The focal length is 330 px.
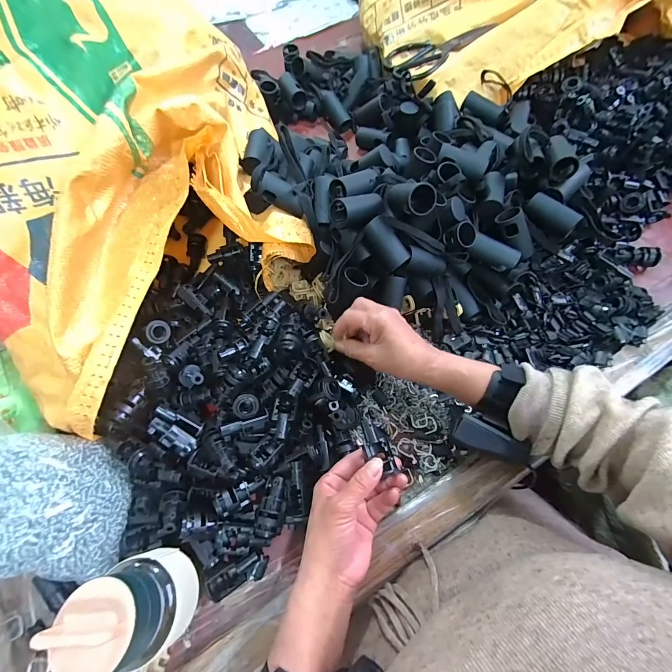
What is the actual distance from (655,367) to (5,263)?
0.794 meters

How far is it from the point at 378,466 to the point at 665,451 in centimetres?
20.6

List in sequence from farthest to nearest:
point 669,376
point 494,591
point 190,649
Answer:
point 669,376 → point 190,649 → point 494,591

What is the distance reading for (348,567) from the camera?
0.265 meters

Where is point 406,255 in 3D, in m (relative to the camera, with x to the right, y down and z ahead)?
(0.083, -0.095, 0.383)

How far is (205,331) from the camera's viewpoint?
0.419 metres

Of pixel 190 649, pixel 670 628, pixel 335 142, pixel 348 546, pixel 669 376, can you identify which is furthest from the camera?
pixel 335 142

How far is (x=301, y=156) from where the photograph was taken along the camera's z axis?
16.80 inches

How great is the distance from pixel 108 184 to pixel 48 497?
11.28 inches

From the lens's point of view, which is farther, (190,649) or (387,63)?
(387,63)

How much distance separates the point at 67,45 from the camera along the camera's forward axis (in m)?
0.441

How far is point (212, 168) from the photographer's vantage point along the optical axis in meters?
0.379

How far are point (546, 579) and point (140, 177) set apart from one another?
1.660 feet

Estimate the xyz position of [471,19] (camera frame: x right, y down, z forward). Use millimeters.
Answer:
(244, -571, 588)

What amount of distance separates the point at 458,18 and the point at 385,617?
880 millimetres

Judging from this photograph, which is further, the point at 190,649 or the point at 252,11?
the point at 252,11

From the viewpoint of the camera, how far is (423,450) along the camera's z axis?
0.375m

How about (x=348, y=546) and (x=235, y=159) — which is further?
(x=235, y=159)

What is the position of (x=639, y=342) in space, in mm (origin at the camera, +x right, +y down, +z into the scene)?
(369, 8, 398)

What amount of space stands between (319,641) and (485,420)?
0.229 m

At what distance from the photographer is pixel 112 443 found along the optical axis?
1.102 feet

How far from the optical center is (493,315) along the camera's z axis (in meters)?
0.412

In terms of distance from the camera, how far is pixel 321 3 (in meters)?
0.783
